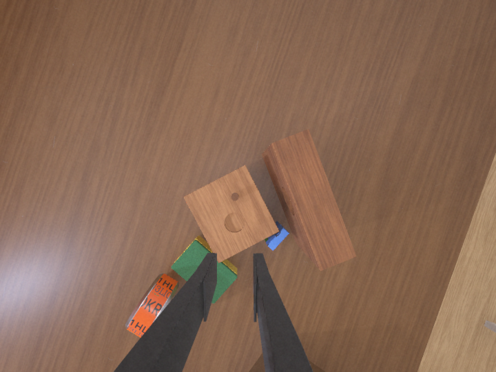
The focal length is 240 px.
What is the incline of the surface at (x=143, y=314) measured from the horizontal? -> Around 9 deg
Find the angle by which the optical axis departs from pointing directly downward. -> Around 3 deg
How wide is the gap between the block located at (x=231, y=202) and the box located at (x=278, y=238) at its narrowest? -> Around 5 millimetres
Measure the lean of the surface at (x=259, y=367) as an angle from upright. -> Around 0 deg
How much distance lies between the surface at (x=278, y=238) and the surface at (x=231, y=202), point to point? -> Around 87 millimetres
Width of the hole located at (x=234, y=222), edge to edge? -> Around 28 millimetres
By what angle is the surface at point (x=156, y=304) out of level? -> Around 33 deg
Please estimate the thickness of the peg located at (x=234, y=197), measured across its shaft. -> Around 10 millimetres
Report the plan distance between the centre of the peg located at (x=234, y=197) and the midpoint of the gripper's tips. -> Around 36 millimetres
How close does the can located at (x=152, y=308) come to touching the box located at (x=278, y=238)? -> Around 148 millimetres
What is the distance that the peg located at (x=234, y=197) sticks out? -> Around 16 millimetres
